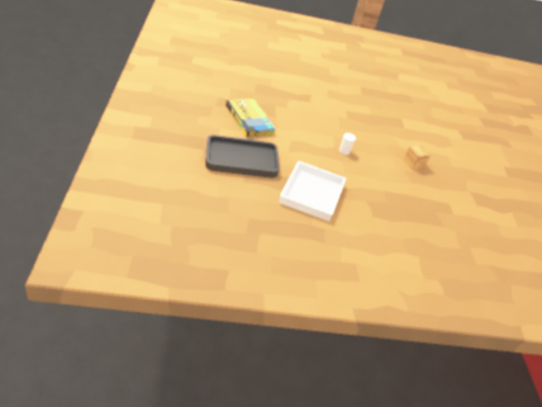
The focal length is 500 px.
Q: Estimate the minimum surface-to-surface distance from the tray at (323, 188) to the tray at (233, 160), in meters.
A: 0.021
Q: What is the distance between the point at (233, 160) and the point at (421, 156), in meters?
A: 0.321
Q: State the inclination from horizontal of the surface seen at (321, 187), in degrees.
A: 0
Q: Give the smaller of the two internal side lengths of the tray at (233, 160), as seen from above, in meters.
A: 0.068
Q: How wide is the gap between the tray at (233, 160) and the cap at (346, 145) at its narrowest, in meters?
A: 0.117
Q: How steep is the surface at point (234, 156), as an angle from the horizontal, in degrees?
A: 0
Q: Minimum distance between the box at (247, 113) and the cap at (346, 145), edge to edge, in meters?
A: 0.115
